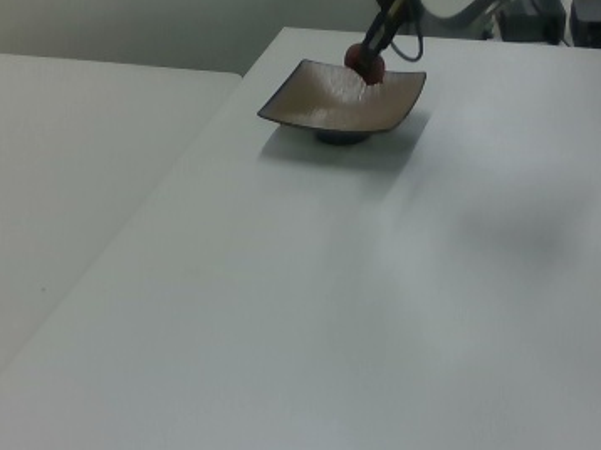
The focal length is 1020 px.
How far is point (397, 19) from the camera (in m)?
1.352
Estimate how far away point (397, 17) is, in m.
1.350
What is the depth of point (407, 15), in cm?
134.5
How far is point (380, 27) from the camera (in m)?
1.370
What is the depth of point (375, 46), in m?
1.369
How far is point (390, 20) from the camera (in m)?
1.357
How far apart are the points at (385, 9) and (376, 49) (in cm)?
5.3
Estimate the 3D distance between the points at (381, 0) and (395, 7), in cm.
2.2
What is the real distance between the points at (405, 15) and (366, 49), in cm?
7.2
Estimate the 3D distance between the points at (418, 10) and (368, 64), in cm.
13.4
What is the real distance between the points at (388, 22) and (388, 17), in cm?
0.8
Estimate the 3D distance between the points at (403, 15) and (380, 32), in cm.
3.9
